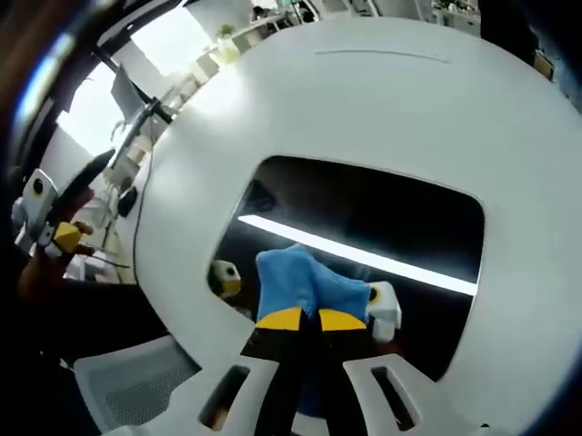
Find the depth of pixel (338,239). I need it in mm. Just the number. 146
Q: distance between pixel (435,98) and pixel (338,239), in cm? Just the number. 23.3
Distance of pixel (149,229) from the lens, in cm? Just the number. 27.0
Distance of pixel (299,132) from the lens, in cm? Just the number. 21.4
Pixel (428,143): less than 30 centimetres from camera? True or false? True
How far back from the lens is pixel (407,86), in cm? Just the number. 18.9
